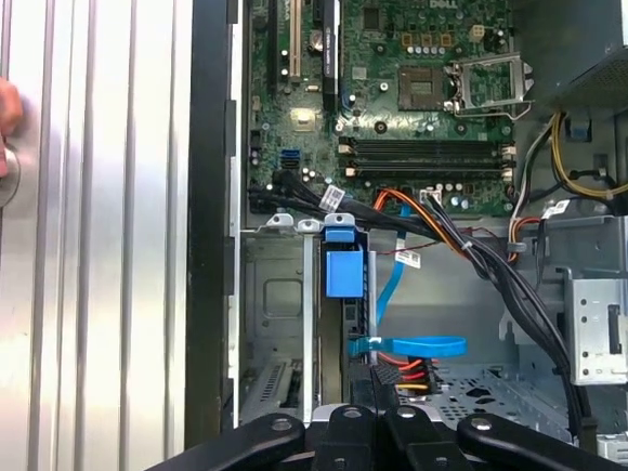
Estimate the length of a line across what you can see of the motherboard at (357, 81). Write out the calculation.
Physical size ≈ 24.7 cm
Edge pixels: (252, 79), (522, 86)
Size in the image = √((522 − 252)² + (86 − 79)²) = 270 px
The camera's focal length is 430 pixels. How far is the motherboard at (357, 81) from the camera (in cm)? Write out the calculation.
Depth = focal length × physical size / size in the image = 430 × 24.7 / 270 = 39.3 cm
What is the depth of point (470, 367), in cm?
40.8
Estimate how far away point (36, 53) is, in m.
0.409
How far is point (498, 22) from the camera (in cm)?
41.3
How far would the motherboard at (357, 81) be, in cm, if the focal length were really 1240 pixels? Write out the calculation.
Depth = focal length × physical size / size in the image = 1240 × 24.7 / 270 = 113.4 cm
